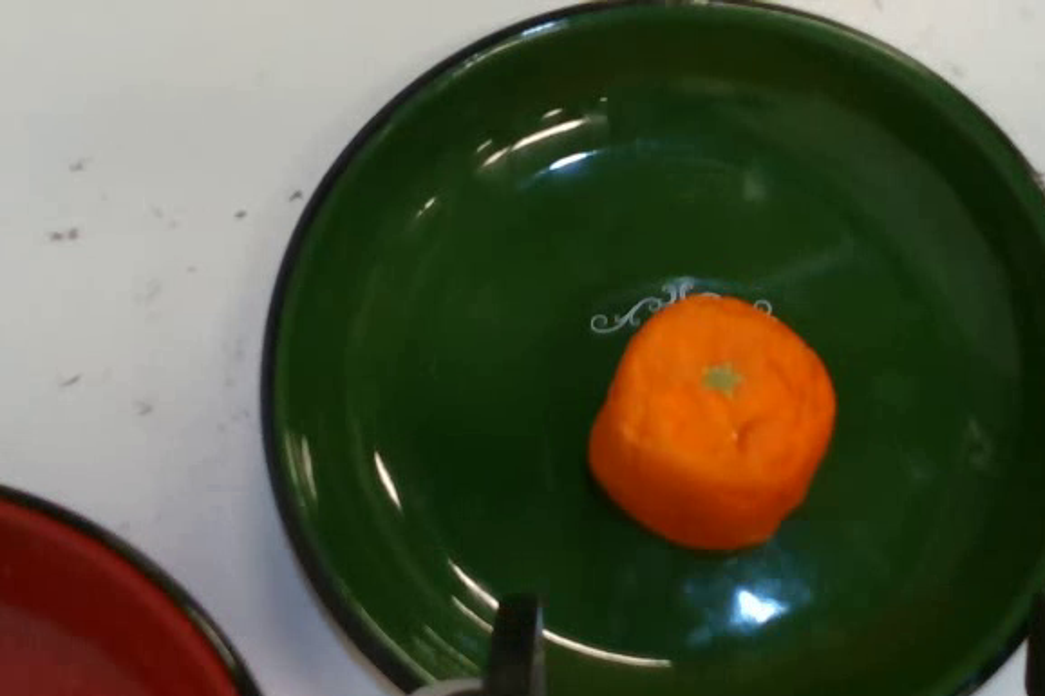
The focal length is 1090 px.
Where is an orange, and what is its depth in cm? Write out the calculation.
Position in the image: (716, 416)
Edge pixels: (660, 534), (770, 314)
Size in pixels = √((770 − 660)² + (534 − 314)²) = 246 px
Physical size ≈ 6.6 cm
Distance = focal length × physical size ÷ size in pixels = 1090 × 6.6 ÷ 246 = 29.2 cm
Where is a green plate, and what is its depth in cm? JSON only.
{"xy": [608, 161], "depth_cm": 34.2}
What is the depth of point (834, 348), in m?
0.323
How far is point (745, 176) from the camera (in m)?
0.340
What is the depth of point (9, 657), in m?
0.295
